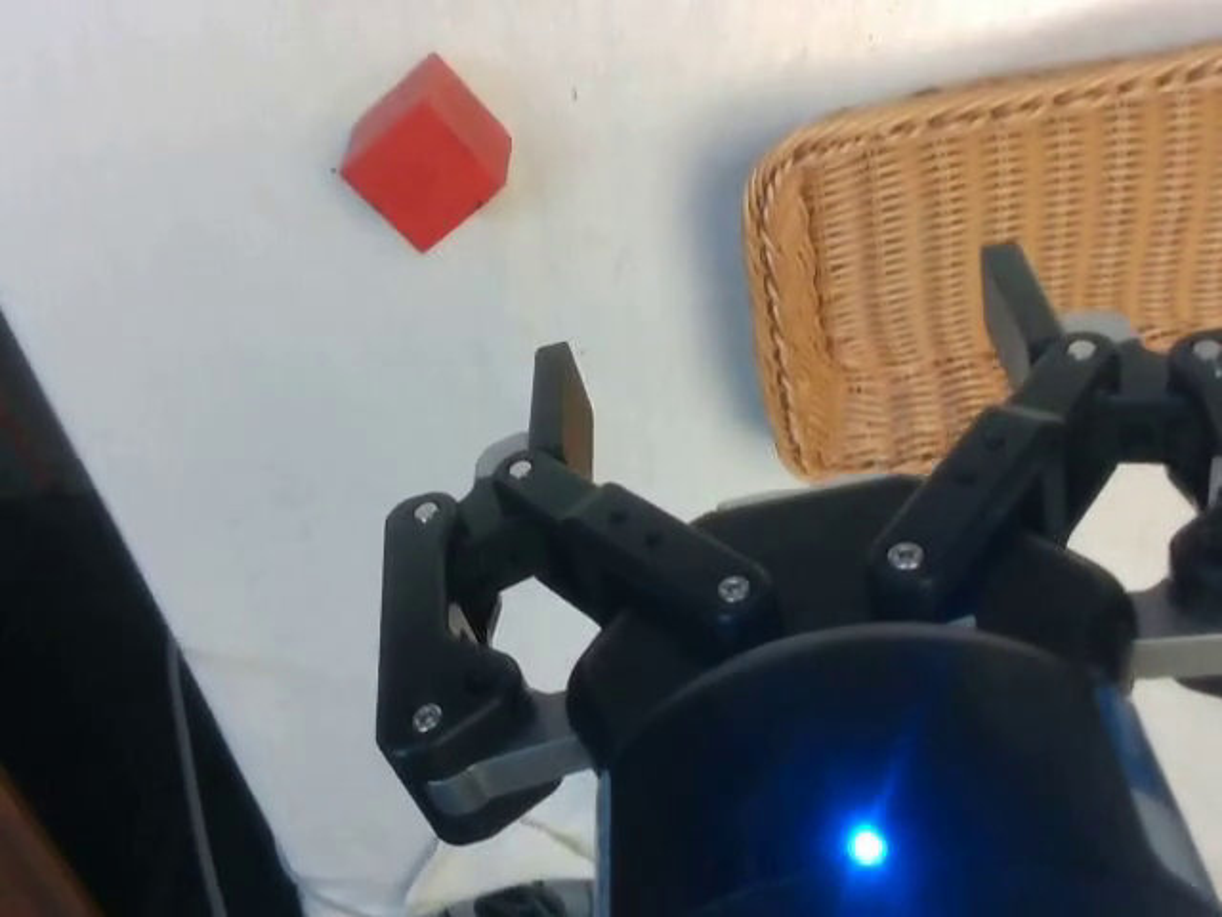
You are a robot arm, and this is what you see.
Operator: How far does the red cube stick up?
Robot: 5.1 cm
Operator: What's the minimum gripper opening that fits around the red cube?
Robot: 6.5 cm
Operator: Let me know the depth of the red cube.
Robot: 46.8 cm
